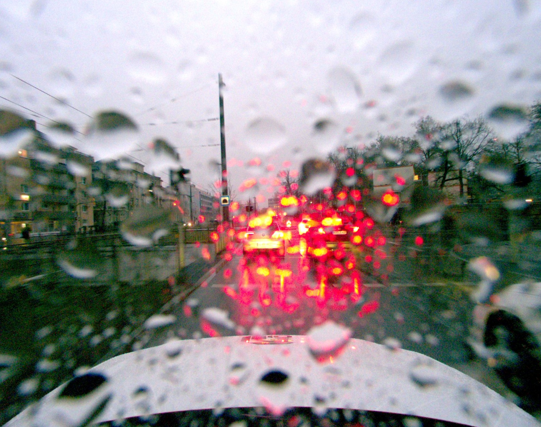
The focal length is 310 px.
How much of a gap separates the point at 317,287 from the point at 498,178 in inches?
268

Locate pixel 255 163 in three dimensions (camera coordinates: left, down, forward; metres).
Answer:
(0.88, -2.85, 17.99)

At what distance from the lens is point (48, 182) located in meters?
50.4

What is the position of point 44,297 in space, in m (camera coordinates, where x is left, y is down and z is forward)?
(4.46, 1.63, 6.03)

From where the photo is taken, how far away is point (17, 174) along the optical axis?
46093 millimetres

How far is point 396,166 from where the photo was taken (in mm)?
50545

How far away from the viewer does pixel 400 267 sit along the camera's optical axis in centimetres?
933

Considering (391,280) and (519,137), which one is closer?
(391,280)

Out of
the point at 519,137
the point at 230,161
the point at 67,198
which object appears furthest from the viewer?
the point at 67,198

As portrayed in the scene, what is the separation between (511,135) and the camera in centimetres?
5922

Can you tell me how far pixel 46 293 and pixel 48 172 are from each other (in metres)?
57.7

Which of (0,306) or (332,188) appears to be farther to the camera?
(332,188)

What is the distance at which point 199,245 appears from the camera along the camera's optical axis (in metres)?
17.7

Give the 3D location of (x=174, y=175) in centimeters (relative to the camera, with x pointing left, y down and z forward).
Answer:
(288, -114, 938)

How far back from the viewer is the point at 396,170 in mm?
50471

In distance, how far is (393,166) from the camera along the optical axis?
50650 millimetres

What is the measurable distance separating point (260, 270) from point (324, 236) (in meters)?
2.78

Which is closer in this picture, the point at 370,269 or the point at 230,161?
the point at 370,269

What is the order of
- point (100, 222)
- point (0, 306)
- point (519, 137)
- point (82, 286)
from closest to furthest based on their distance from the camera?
point (0, 306) → point (82, 286) → point (519, 137) → point (100, 222)

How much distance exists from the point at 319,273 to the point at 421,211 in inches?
1040

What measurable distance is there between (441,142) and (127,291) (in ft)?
104

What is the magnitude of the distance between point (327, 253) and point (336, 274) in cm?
79

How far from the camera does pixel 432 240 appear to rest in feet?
106
